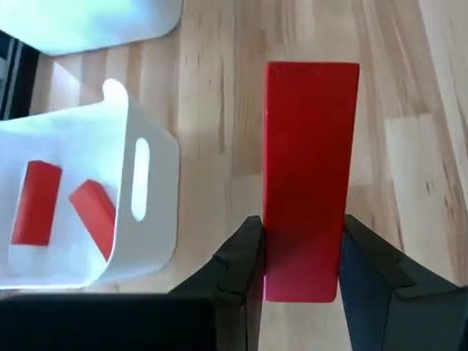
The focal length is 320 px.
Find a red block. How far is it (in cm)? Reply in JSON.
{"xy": [311, 89], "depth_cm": 8.3}
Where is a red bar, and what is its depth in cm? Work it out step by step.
Location: (42, 178)
Endpoints: (29, 244), (45, 162)
Span in pixels = √((45 - 29)² + (244 - 162)²) = 84 px
Real span ≈ 7.5 cm
Distance = focal length · real span / span in pixels = 320 · 7.5 / 84 = 28.6 cm
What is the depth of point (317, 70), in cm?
8.1
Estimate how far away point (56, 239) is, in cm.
28.9
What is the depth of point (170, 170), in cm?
26.0
